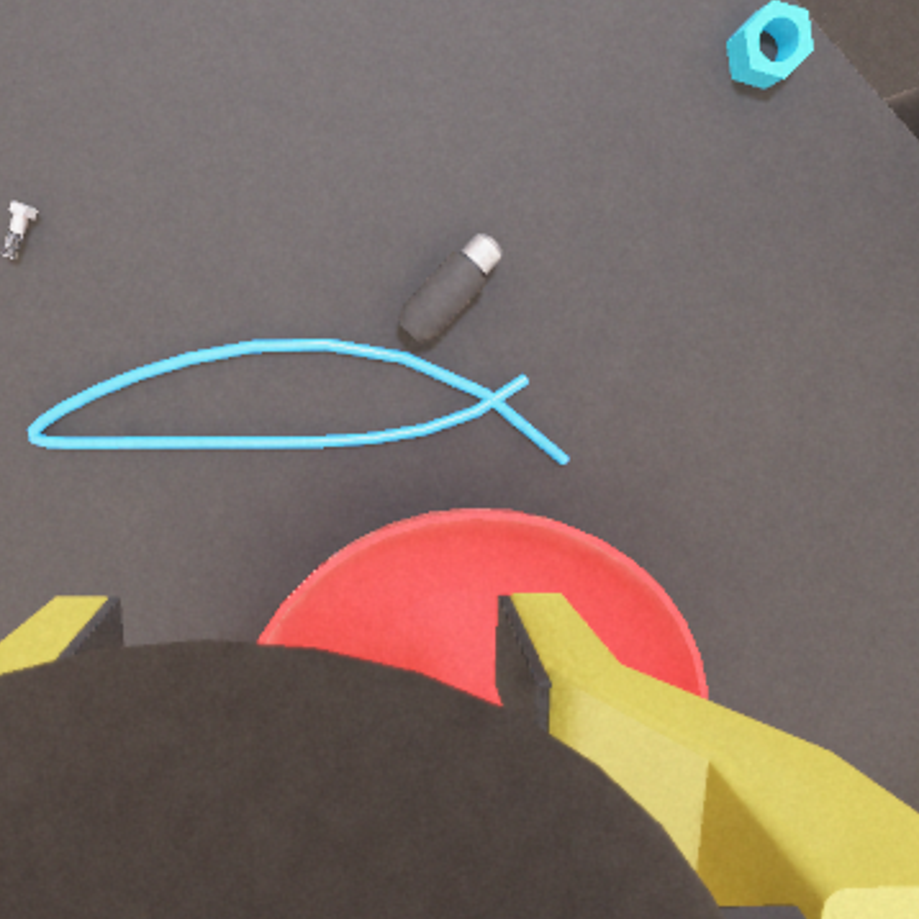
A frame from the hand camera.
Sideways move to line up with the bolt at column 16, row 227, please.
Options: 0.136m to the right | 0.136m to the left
0.136m to the left
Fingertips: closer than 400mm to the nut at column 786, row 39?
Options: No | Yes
Yes
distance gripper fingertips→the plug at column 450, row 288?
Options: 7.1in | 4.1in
7.1in
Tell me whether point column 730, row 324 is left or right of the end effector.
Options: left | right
right
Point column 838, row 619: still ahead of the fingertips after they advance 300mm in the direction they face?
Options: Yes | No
No
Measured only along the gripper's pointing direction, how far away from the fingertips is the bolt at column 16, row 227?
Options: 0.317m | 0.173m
0.173m
